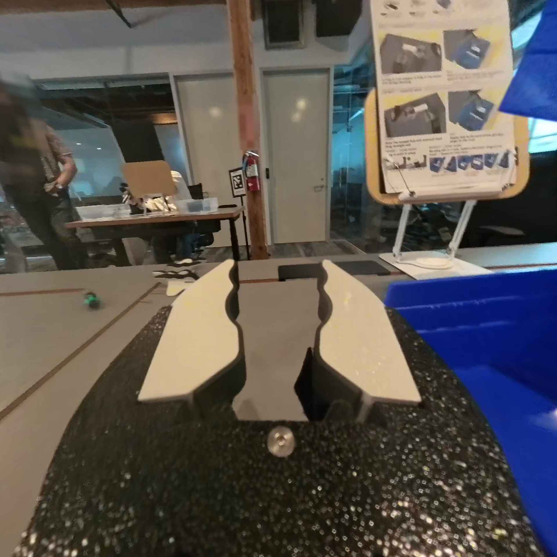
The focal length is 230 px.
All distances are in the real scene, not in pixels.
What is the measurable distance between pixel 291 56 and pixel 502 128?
373.5 centimetres

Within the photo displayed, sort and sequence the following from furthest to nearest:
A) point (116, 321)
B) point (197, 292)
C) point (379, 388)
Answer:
point (116, 321) → point (197, 292) → point (379, 388)

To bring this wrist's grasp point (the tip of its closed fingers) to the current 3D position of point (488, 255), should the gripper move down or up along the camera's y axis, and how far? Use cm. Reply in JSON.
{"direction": "up", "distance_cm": 5.1}

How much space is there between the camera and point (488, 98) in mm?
472

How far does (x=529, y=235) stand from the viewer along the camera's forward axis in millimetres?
1105

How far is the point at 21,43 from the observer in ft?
9.748

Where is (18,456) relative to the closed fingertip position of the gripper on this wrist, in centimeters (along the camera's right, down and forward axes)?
(-20.8, 15.1, 4.2)

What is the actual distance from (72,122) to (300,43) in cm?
345.1

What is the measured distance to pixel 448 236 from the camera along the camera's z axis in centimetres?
312.3

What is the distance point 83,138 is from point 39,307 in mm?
4549

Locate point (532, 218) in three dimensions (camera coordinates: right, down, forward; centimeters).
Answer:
(119.1, -28.0, 109.4)

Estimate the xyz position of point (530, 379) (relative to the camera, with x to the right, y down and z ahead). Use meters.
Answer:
(0.248, 0.100, 0.230)

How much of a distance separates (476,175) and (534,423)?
0.481 metres

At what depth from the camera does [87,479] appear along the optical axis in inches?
1.86

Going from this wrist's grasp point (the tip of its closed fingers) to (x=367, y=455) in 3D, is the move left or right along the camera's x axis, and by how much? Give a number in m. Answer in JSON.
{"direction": "right", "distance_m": 0.017}

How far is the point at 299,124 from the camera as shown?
3.453 metres

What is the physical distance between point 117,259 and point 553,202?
2.919 m

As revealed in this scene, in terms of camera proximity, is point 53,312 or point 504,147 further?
point 504,147

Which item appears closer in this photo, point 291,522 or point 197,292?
point 291,522

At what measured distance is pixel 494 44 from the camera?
467mm

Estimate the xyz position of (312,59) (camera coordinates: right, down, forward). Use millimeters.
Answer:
(452, -2935, 3125)

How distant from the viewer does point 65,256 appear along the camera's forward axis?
2621 millimetres

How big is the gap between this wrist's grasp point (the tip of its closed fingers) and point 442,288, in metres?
0.160

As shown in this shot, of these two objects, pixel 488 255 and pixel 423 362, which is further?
pixel 488 255

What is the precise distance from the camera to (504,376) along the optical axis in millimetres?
234

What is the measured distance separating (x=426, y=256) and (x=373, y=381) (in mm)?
648

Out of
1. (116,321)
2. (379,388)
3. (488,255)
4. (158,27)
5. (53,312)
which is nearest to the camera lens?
(379,388)
